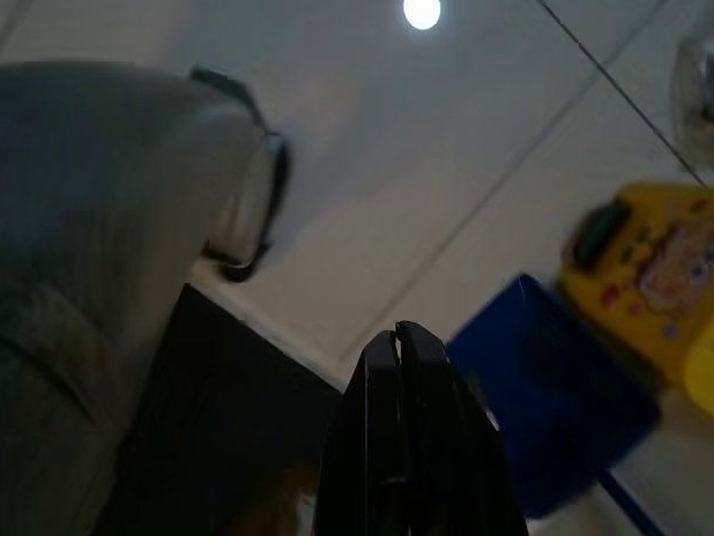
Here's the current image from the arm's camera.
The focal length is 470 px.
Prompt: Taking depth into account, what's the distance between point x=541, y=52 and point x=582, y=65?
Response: 2.4in.

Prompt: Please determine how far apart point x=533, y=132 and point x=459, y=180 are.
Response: 4.7in.

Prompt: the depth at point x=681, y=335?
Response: 18.6in.

